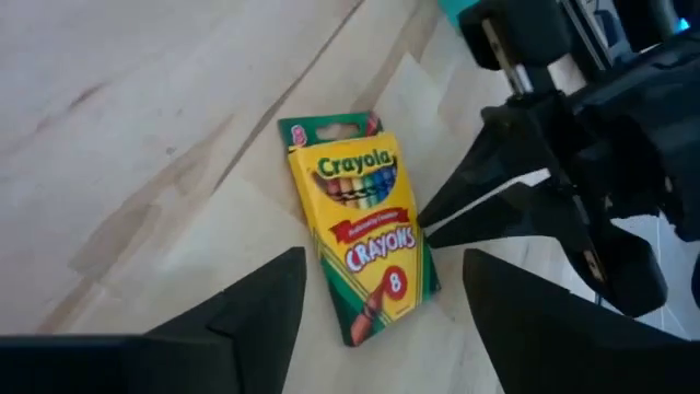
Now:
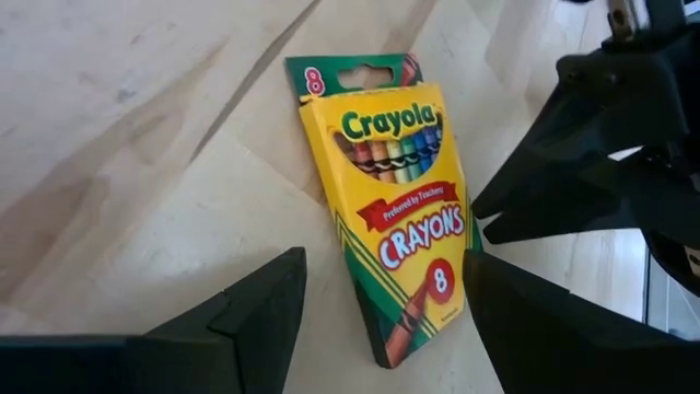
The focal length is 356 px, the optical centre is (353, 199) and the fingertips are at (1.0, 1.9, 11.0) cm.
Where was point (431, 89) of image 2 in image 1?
[388, 138]
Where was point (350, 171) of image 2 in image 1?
[324, 199]
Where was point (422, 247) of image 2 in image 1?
[380, 257]
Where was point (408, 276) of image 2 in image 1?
[368, 278]
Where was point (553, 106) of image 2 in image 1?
[480, 143]
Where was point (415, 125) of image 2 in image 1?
[374, 165]
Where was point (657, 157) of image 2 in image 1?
[553, 183]
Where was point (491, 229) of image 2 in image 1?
[433, 237]
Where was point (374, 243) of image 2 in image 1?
[342, 252]
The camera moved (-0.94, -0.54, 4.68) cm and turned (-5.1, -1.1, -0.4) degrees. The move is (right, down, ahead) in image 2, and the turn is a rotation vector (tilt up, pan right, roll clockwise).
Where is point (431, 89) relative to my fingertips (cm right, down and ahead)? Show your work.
In image 1: (388, 138)
Lens distortion: small
Without the rotation = (388, 138) rotated by (5.1, 1.1, 0.4) degrees = (396, 105)
Disparity in x = 396 − 431 = -35 px
Pixels from centre = 396 − 353 = 43 px
Depth = (focal length × move right − pixels from centre × move ahead) / disparity = (356 × (-0.94) − 43 × 4.68) / (-35) = (-334.64 − 201.24) / (-35) = -535.88 / (-35) = 15.3 cm
Right of the camera = (x − centre x) × depth / focal length = (431 − 353) × 15.3 / 356 = 3.4 cm
Down from the camera = (y − centre y) × depth / focal length = (89 − 199) × 15.3 / 356 = -4.7 cm
From the fingertips = (right, down, depth) − fingertips = (3.4, -4.7, 15.3) − (1.0, 1.9, 11.0) = (2.4, -6.6, 4.3) cm
Would the fingertips close on that exact spot? no
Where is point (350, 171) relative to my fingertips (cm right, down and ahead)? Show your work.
In image 1: (324, 199)
Lens distortion: small
Without the rotation = (324, 199) rotated by (5.1, 1.1, 0.4) degrees = (331, 167)
Disparity in x = 331 − 350 = -19 px
Pixels from centre = 331 − 353 = -22 px
Depth = (focal length × move right − pixels from centre × move ahead) / disparity = (356 × (-0.94) − (-22) × 4.68) / (-19) = (-334.64 − (-102.96)) / (-19) = -231.68 / (-19) = 12.2 cm
Right of the camera = (x − centre x) × depth / focal length = (350 − 353) × 12.2 / 356 = -0.1 cm
Down from the camera = (y − centre y) × depth / focal length = (171 − 199) × 12.2 / 356 = -1.0 cm
From the fingertips = (right, down, depth) − fingertips = (-0.1, -1.0, 12.2) − (1.0, 1.9, 11.0) = (-1.1, -2.9, 1.2) cm
Would the fingertips close on that exact spot? no
